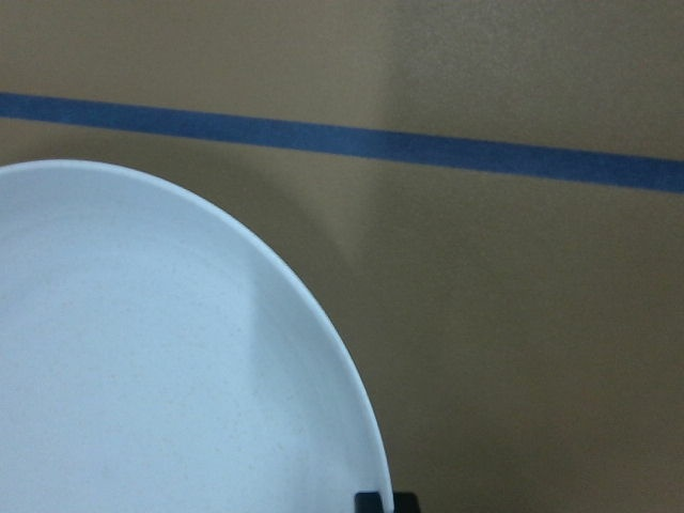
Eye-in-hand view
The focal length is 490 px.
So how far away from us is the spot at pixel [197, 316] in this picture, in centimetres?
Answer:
17.8 cm.
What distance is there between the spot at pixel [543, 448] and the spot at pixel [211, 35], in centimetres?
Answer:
18.5 cm.
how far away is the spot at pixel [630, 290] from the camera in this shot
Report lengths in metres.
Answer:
0.157 m.
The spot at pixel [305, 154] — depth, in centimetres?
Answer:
17.5 cm.
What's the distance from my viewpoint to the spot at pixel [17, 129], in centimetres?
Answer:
19.7 cm.
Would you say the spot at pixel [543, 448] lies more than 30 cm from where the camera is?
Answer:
Nope.
